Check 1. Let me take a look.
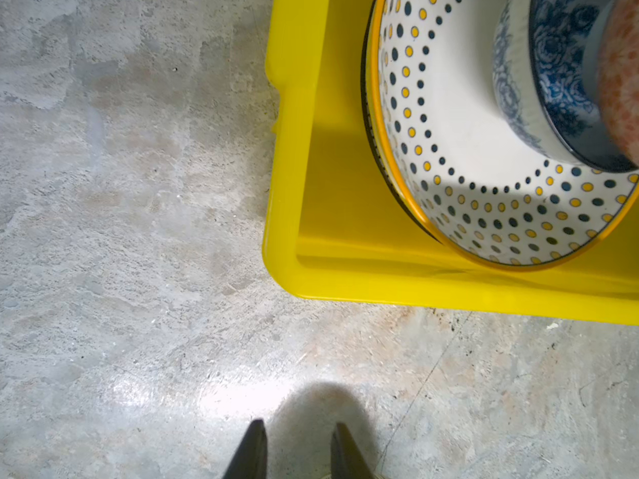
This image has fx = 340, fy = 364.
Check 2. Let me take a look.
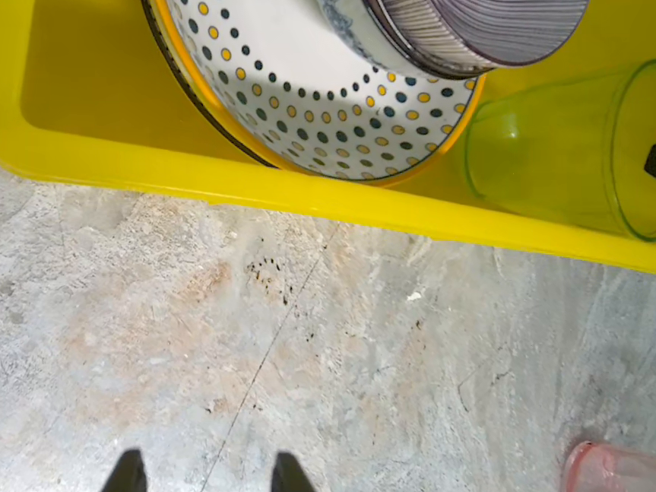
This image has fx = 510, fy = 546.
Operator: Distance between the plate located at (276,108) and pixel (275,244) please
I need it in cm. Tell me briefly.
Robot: ~7.7 cm
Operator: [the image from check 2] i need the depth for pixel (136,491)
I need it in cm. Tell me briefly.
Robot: Pixel (136,491) sits about 8.1 cm away.
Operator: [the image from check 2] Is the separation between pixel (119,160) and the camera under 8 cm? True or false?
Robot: False.
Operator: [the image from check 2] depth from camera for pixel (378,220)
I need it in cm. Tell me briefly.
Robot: The depth is 20.2 cm.
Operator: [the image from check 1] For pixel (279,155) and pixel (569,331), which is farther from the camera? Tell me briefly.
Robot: Pixel (569,331) sits farther back.
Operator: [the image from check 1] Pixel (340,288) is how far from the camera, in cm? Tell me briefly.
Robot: Pixel (340,288) sits about 14.1 cm away.
